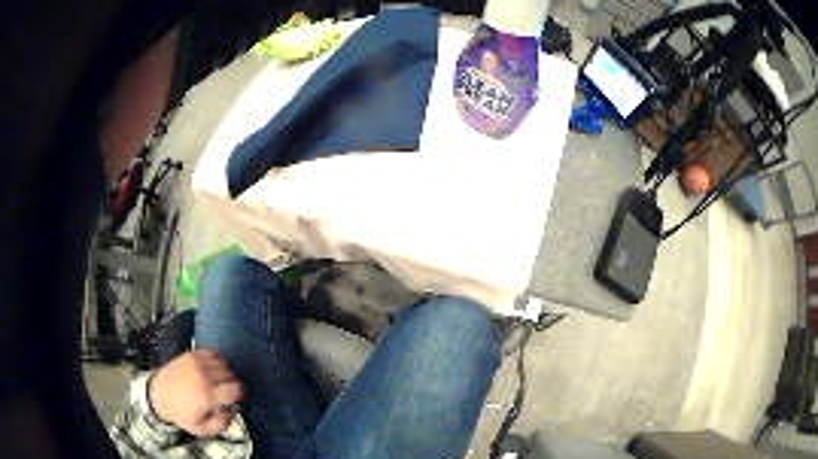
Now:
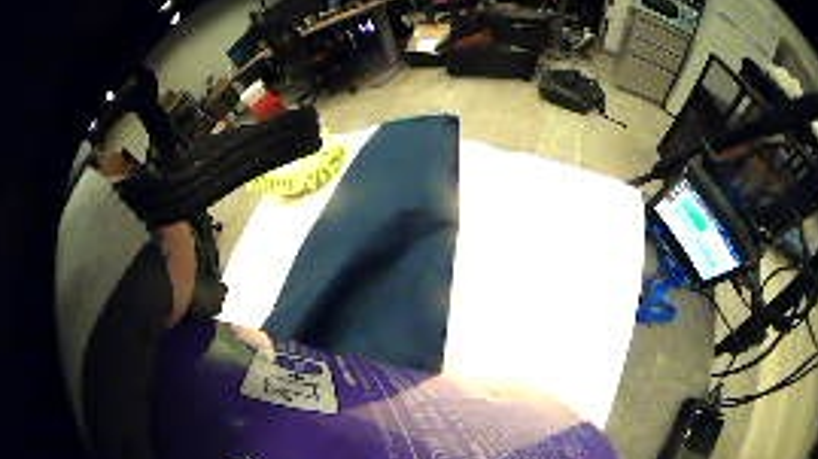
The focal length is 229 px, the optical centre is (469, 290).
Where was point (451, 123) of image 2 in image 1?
[434, 14]
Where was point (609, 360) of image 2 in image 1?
[549, 139]
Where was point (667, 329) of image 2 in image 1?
[596, 138]
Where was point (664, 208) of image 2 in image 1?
[590, 70]
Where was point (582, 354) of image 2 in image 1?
[527, 133]
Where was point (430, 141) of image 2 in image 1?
[419, 18]
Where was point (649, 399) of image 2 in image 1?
[588, 180]
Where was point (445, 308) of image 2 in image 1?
[423, 99]
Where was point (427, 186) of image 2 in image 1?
[417, 35]
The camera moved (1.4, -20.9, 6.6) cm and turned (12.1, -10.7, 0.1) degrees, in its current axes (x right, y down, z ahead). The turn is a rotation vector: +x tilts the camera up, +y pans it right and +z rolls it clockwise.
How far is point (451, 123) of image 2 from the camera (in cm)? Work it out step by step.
Match in image 1: (434, 14)
Lens distortion: too large to triangulate
Depth by eye: about 27.0 cm
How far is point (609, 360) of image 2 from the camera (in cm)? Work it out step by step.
Match in image 1: (549, 139)
Lens distortion: too large to triangulate
Depth by eye: about 19.9 cm
